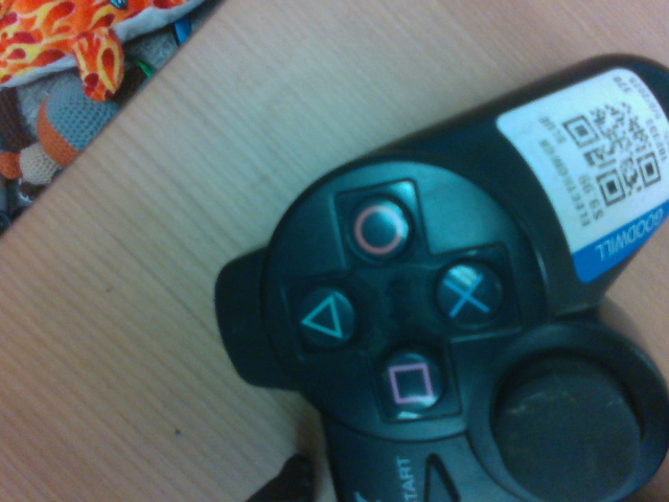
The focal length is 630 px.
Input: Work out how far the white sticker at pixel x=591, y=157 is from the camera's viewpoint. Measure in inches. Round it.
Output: 4 in
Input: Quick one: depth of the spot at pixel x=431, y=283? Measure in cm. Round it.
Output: 10 cm
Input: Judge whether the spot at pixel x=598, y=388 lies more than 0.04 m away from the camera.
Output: Yes
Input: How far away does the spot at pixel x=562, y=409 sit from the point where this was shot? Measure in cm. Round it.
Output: 9 cm
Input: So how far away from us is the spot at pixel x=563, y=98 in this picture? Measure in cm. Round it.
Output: 10 cm
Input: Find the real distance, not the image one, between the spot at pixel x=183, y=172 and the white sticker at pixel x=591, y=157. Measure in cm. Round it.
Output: 8 cm
